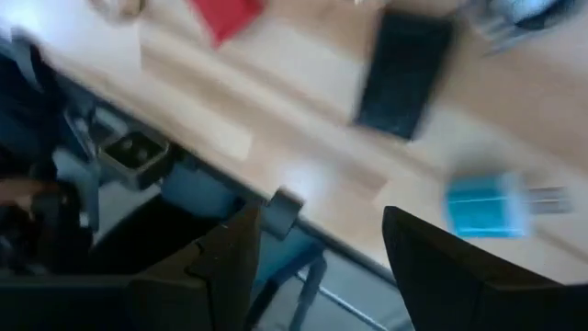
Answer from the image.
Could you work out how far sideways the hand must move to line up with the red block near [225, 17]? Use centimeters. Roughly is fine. 5cm to the left
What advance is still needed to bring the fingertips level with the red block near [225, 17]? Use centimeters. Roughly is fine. 9cm
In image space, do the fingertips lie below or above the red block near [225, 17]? below
